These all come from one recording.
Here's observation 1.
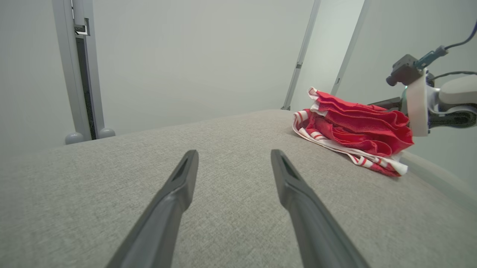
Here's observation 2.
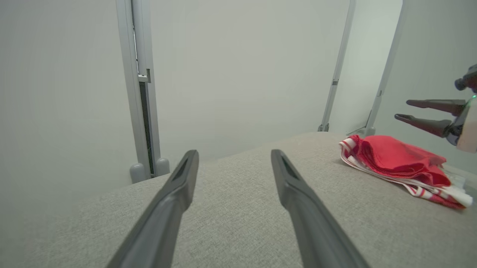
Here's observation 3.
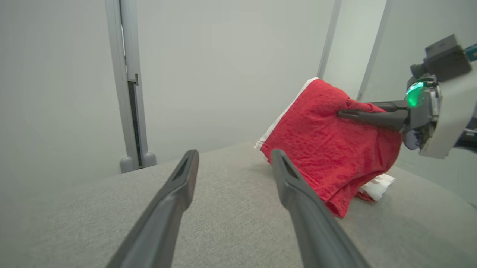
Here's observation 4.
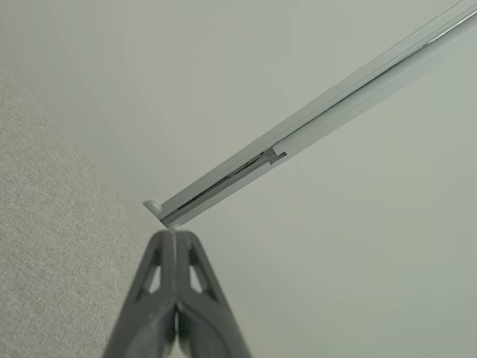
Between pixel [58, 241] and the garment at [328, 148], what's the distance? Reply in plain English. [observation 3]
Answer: It's about 357 millimetres.
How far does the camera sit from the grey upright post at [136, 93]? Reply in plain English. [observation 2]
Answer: I'd say 478 millimetres.
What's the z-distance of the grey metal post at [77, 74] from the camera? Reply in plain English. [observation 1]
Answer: Depth: 409 millimetres.
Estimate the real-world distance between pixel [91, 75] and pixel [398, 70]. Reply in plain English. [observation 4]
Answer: approx 526 millimetres
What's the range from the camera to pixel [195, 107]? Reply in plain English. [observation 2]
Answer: Roughly 591 millimetres from the viewpoint.
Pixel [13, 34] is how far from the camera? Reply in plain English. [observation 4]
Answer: Close to 610 millimetres.
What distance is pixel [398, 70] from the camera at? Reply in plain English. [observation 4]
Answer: The camera is 712 millimetres from pixel [398, 70].
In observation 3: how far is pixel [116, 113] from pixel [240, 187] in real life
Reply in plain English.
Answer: About 468 millimetres.
